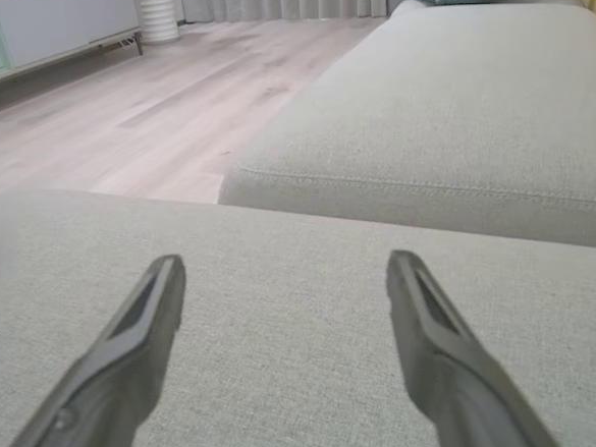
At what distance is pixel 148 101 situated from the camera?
2187 mm

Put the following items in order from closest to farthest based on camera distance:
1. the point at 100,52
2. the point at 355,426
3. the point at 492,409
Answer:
1. the point at 492,409
2. the point at 355,426
3. the point at 100,52

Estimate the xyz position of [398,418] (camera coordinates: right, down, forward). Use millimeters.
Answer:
(47, 92, 237)

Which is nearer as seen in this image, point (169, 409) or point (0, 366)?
point (169, 409)

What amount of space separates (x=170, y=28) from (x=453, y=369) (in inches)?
145.44

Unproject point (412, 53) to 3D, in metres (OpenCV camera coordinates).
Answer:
(0.211, -0.317, 0.943)

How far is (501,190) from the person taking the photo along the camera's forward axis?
533 mm

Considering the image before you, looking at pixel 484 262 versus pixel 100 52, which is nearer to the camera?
pixel 484 262

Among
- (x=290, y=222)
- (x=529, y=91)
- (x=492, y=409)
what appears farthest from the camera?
(x=529, y=91)

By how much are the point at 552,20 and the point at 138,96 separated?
1.75 m

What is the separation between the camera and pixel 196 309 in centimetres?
32.5

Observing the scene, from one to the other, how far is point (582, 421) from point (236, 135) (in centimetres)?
157.2

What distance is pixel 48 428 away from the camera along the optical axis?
0.213 feet

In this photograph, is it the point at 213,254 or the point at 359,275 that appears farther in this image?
the point at 213,254

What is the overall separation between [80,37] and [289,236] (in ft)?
8.96

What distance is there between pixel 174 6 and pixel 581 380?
4031 mm

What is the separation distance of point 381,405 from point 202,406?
0.296ft

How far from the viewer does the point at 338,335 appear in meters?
0.29

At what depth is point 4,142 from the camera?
1881 millimetres

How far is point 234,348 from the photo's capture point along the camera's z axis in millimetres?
288

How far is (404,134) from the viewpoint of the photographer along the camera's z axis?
62.1cm

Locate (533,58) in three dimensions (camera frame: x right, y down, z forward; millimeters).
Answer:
(392, -276, 850)

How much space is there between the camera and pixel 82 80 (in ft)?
8.72
